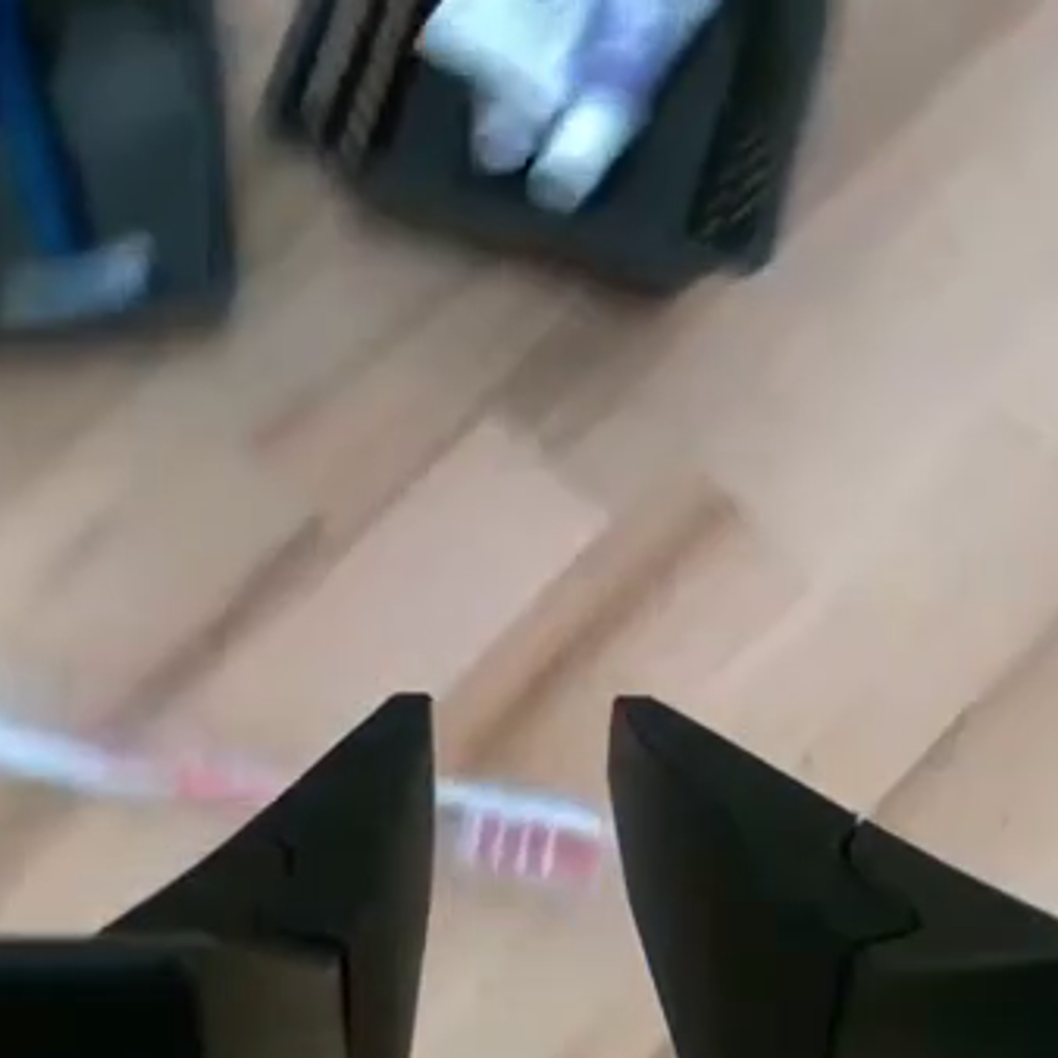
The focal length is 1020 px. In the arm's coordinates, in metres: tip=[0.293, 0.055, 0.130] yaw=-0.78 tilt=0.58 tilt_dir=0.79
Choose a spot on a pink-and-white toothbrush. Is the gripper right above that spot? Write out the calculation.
Pink-and-white toothbrush: pixel (208, 780)
Where the gripper would land: (478, 783)
Offset right in the image ≈ -0.066 m
Offset up in the image ≈ 0.001 m
Image right, in the arm's axes = (cos(yaw), sin(yaw)) = (cos(-0.78), sin(-0.78)) = (0.711, -0.703)
Image up, in the arm's axes = (-sin(yaw), cos(yaw)) = (0.703, 0.711)
Move = offset right · image right + offset up · image up = -0.066 · (0.711, -0.703) + 0.001 · (0.703, 0.711) = (-0.046, 0.047) m
Target = tip + move = (0.293, 0.055) + (-0.046, 0.047) = (0.247, 0.102) m
Length of the move = √((-0.046)² + 0.047²) = 0.066 m
Lined up (within 0.02 m)? 0.066 ≥ 0.02, so no
